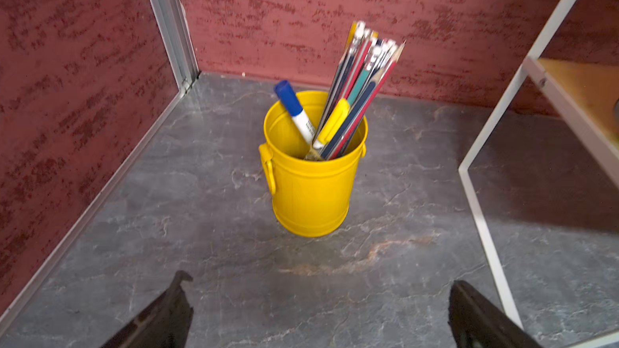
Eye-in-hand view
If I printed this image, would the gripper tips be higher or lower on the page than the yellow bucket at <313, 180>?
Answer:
Lower
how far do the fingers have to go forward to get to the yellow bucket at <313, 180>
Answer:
Approximately 125 mm
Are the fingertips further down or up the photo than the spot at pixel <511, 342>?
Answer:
Up
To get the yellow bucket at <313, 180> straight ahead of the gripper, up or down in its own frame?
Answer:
Down
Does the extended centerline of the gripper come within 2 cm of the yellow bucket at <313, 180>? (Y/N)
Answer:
N
